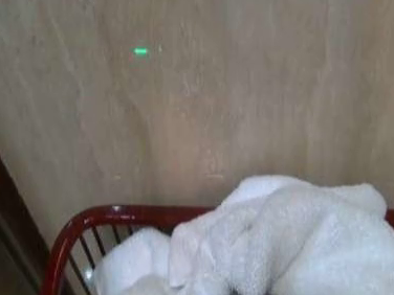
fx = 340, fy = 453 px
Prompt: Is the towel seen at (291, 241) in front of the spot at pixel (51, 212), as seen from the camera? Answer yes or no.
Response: Yes.

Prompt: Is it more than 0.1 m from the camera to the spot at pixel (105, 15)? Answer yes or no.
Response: Yes.

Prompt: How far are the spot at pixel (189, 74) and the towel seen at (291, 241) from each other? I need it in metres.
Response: 0.152 m.

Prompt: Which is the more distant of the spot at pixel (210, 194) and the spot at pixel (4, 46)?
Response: The spot at pixel (210, 194).

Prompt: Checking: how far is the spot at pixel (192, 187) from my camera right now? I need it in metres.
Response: 0.372 m.

